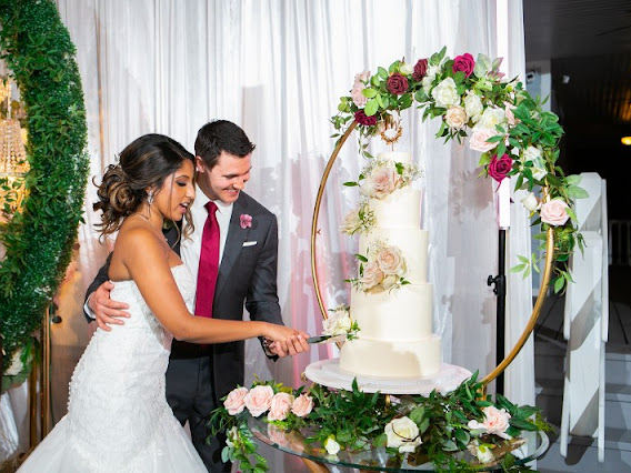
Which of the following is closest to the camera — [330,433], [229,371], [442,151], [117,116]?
[330,433]

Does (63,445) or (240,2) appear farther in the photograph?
(240,2)

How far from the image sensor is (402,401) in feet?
8.20

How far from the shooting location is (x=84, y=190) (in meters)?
4.19

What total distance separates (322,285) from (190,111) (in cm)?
134

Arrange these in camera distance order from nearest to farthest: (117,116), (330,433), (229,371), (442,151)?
1. (330,433)
2. (229,371)
3. (442,151)
4. (117,116)

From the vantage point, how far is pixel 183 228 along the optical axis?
309 cm

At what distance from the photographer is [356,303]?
2757mm

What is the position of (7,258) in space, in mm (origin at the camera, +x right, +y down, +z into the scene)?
(-1811, 127, 4242)

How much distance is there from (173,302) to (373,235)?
0.80 m

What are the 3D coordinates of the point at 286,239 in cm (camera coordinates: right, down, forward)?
(-17, 2, 411)

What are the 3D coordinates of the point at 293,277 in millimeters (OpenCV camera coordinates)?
(-122, 229, 4108)

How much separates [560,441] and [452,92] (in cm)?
253

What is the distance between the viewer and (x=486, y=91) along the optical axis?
2.67 metres

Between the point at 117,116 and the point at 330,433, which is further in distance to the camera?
the point at 117,116

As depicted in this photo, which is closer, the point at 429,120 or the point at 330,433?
the point at 330,433

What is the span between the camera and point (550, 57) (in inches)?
335

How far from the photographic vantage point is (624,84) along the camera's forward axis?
1131cm

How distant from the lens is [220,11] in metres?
4.29

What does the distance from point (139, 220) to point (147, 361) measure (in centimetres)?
48

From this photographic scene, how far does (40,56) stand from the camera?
3.98 metres

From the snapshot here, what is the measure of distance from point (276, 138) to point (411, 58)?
89cm

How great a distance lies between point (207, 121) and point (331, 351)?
155cm
